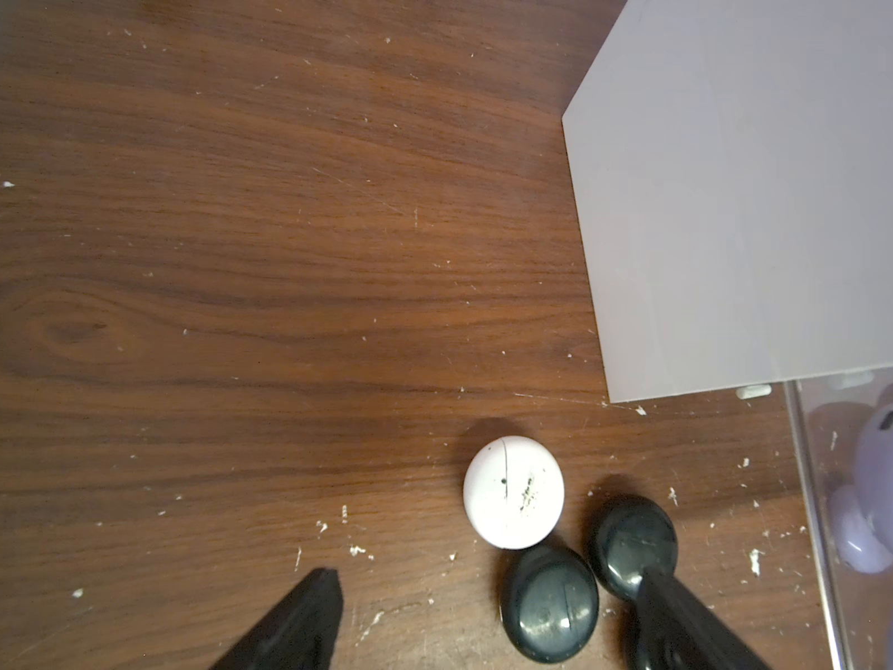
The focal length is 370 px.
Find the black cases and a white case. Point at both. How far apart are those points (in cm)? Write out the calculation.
Black cases: at (551, 604), depth ~ 16.9 cm
White case: at (512, 491), depth ~ 17.3 cm
Gap in the image plane ~ 4.9 cm
Depth gap = 17.3 - 16.9 = 0.4 cm
Straight-line distance = sqrt(gap in the image plane**2 + depth gap**2) = sqrt(4.9**2 + 0.4**2) = 4.9 cm
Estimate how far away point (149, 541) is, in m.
0.153
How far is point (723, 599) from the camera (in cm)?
21.9
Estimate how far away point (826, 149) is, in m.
0.103
